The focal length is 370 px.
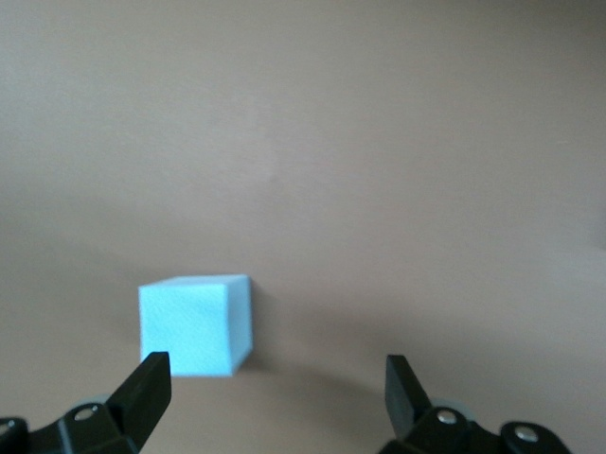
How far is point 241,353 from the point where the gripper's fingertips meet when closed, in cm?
10.7

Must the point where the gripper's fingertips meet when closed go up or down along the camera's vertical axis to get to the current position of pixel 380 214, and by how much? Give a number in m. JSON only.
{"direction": "up", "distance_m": 0.071}

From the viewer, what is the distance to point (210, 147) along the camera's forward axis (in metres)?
0.303

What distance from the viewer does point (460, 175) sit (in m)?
0.286

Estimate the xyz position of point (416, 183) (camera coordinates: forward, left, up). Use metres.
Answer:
(0.288, -0.087, 0.036)

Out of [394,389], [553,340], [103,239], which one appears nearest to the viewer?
[394,389]

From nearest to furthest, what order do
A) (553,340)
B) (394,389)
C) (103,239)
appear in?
(394,389), (553,340), (103,239)

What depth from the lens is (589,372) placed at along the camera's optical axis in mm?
273

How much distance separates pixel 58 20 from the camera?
319mm

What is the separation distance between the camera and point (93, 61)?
315 mm

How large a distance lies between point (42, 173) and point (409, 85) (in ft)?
1.048

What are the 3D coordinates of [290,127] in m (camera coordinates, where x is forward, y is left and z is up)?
(0.298, 0.012, 0.082)

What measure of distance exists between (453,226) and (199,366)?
0.210 meters

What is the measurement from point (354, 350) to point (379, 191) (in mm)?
127

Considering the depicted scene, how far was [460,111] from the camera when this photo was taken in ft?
0.942

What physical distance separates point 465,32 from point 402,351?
0.844 ft

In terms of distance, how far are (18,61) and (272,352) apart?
33.6cm

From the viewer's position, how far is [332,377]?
28.9cm

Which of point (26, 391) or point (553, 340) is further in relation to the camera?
point (26, 391)

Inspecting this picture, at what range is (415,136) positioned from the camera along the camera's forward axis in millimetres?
289

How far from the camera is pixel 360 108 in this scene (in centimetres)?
29.3

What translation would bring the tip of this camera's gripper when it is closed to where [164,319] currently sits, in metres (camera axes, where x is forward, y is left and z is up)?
(0.069, 0.079, 0.002)

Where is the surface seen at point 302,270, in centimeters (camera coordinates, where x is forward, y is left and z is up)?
(29.3, 0.2, -3.3)

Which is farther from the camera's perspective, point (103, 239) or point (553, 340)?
point (103, 239)

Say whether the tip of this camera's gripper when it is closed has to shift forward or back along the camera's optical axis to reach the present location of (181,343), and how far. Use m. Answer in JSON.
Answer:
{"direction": "forward", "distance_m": 0.067}

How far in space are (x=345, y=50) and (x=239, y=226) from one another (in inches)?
6.58

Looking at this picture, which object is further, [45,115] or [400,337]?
[45,115]
